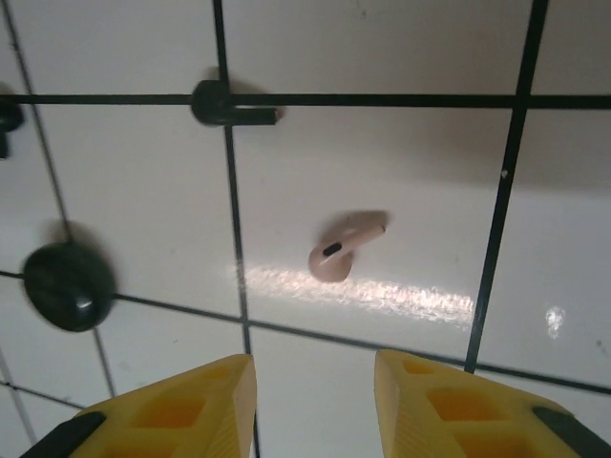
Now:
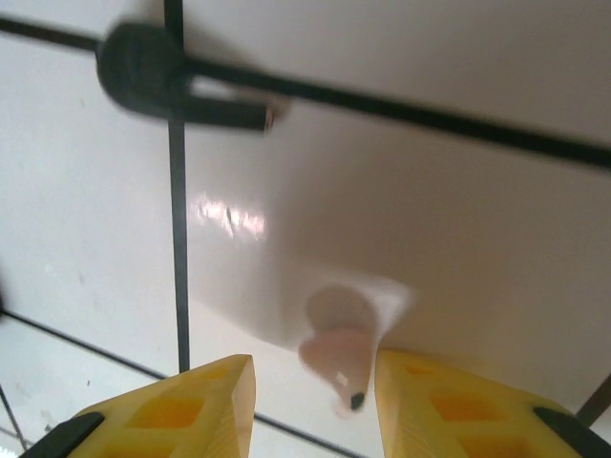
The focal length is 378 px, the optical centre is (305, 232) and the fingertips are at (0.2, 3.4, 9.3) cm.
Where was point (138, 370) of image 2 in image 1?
[212, 317]
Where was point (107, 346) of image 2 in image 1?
[189, 303]
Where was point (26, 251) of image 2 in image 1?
[135, 240]
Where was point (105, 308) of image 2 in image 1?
[188, 270]
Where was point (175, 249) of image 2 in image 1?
[232, 208]
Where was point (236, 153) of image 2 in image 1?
[261, 140]
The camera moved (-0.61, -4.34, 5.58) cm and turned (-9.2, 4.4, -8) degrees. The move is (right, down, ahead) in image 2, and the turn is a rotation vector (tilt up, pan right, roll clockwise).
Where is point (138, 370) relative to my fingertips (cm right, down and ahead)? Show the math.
Same point in image 1: (212, 317)
Lens distortion: small
With the camera's turn undone = (212, 317) rotated by (9.2, -4.4, 8) degrees = (176, 241)
Shift in y = 241 - 370 = -129 px
Pixels from centre = 241 - 232 = 9 px
Depth = (focal length * move down - pixels from centre * move ahead) / shift = (378 * (-4.34) - 9 * 5.58) / (-129) = (-1640.52 - 50.22) / (-129) = -1690.74 / (-129) = 13.1 cm
Right of the camera = (x - centre x) * depth / focal length = (138 - 305) * 13.1 / 378 = -5.8 cm
Down from the camera = (y - centre y) * depth / focal length = (370 - 232) * 13.1 / 378 = 4.8 cm
From the fingertips = (right, down, depth) - fingertips = (-5.8, 4.8, 13.1) - (0.2, 3.4, 9.3) = (-6.0, 1.4, 3.8) cm
If I closed now, would that point be between the fingertips? no
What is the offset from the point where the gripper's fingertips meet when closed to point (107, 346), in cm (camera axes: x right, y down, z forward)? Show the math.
Same point in image 1: (189, 303)
Lens distortion: small
With the camera's turn undone = (189, 303) rotated by (9.2, -4.4, 8) degrees = (154, 224)
Shift in y = 224 - 346 = -122 px
Pixels from centre = 224 - 232 = -8 px
Depth = (focal length * move down - pixels from centre * move ahead) / shift = (378 * (-4.34) - (-8) * 5.58) / (-122) = (-1640.52 - (-44.64)) / (-122) = -1595.88 / (-122) = 13.1 cm
Right of the camera = (x - centre x) * depth / focal length = (107 - 305) * 13.1 / 378 = -6.9 cm
Down from the camera = (y - centre y) * depth / focal length = (346 - 232) * 13.1 / 378 = 4.0 cm
From the fingertips = (right, down, depth) - fingertips = (-6.9, 4.0, 13.1) - (0.2, 3.4, 9.3) = (-7.1, 0.6, 3.8) cm
If I closed now, would that point be between the fingertips? no
